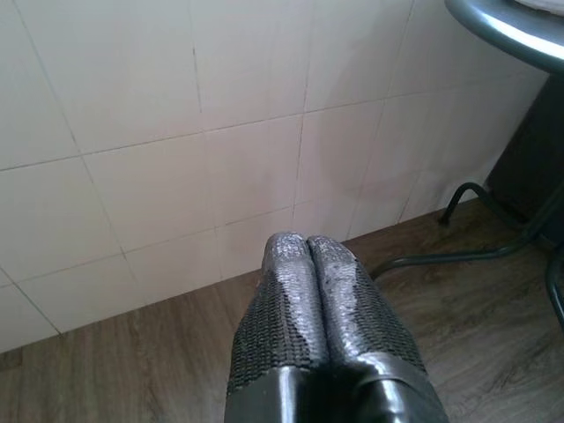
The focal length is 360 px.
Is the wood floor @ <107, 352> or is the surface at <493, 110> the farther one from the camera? surface at <493, 110>
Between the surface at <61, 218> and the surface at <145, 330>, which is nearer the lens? surface at <61, 218>
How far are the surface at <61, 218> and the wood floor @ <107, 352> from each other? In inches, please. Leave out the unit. 13.3
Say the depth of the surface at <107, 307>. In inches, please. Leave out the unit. 31.5
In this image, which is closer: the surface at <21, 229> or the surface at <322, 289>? surface at <322, 289>
